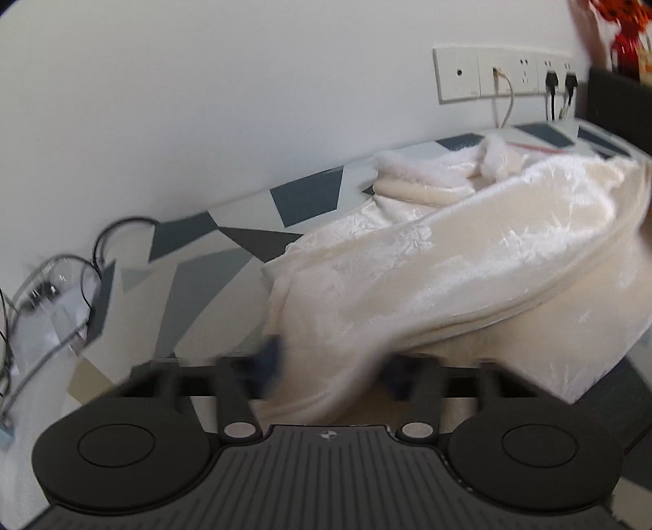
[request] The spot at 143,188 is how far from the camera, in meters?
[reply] ~0.385 m
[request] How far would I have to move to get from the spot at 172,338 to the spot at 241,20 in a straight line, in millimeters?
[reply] ~392 mm
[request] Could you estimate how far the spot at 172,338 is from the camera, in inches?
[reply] ~10.4 in
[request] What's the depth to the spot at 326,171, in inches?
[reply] ~17.2 in
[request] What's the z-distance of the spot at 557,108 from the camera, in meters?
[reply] ~0.461 m
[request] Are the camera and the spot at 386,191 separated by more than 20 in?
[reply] no
